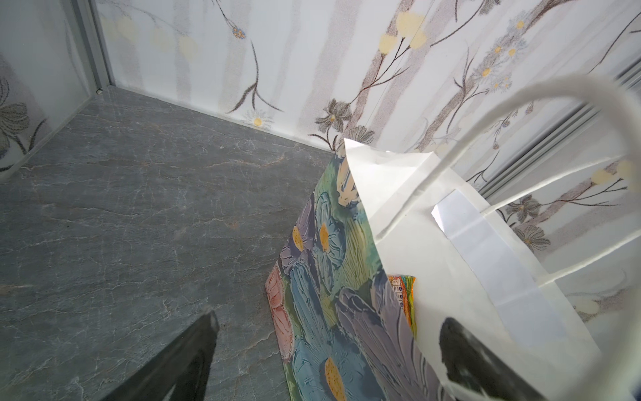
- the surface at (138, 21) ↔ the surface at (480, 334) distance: 27.3 inches
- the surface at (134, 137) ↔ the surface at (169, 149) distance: 2.2 inches
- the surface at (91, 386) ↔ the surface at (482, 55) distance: 33.7 inches
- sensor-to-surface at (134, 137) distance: 15.9 inches
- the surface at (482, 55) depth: 21.6 inches
